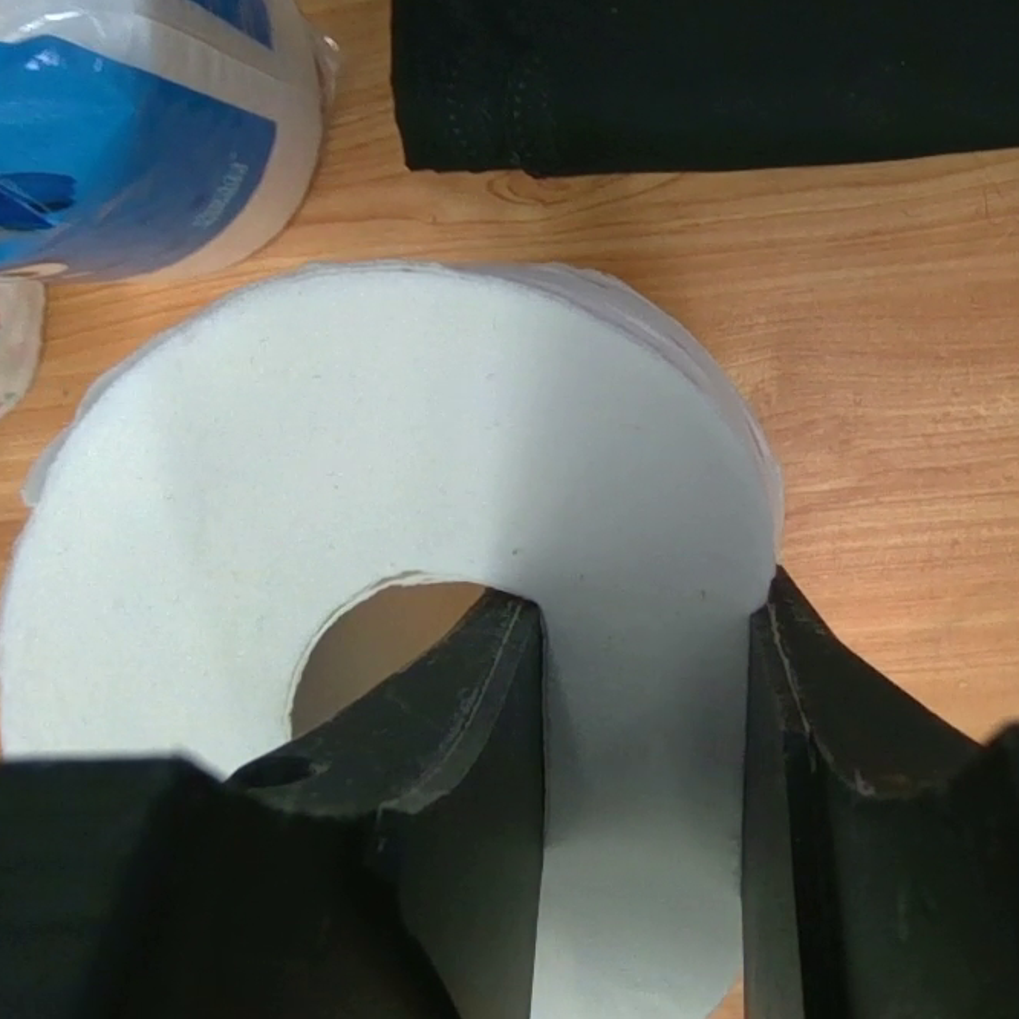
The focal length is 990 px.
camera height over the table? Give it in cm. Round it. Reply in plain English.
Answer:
The camera is at 30 centimeters.
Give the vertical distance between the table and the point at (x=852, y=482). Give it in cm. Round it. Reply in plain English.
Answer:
Its height is 0 centimeters.
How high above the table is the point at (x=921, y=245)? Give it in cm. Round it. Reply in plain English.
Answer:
It's 0 centimeters up.
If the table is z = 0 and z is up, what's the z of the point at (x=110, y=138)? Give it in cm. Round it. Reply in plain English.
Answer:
Its height is 11 centimeters.
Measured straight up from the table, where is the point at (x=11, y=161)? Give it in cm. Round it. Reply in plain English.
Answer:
It's 12 centimeters up.
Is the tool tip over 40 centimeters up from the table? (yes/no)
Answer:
No
